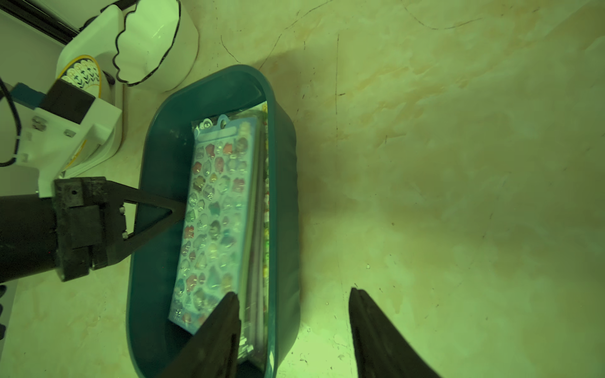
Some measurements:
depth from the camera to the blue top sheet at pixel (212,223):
20.7 cm
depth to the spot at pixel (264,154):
20.4 cm
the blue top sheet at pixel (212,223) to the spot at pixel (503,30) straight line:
29.7 cm
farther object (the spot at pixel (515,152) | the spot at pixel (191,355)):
the spot at pixel (515,152)
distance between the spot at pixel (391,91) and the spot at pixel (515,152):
10.4 cm
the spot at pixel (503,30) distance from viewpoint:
17.3 cm
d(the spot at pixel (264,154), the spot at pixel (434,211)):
15.4 cm
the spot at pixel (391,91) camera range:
20.0 cm
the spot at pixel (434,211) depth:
17.1 cm
